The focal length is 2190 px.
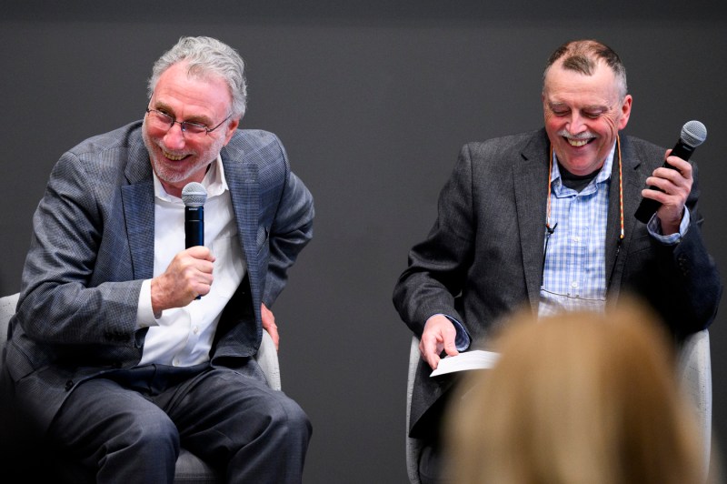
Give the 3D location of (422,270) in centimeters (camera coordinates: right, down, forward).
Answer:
(18, 9, 666)

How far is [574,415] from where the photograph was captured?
233cm

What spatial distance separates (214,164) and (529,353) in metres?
3.94

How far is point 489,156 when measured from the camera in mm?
6625

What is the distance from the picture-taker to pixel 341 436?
897 cm

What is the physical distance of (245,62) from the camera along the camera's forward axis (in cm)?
862

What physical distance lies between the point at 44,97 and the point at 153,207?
2.86 meters

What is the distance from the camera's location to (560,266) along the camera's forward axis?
6.33m

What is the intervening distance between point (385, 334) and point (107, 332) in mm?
3595

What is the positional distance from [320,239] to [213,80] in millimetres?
2986

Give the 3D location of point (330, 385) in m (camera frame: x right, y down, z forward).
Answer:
(-0.14, 0.59, 9.01)

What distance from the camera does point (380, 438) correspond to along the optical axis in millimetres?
9000

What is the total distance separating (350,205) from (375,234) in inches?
6.4

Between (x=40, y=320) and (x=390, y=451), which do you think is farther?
(x=390, y=451)

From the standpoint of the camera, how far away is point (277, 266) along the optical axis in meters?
6.68

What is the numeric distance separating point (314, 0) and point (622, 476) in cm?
640

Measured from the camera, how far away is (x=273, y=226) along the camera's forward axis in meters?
6.65

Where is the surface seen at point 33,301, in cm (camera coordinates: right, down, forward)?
(-84, 15, 553)

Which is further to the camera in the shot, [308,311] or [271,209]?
[308,311]

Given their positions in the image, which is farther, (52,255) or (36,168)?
(36,168)

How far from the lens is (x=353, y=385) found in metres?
9.02
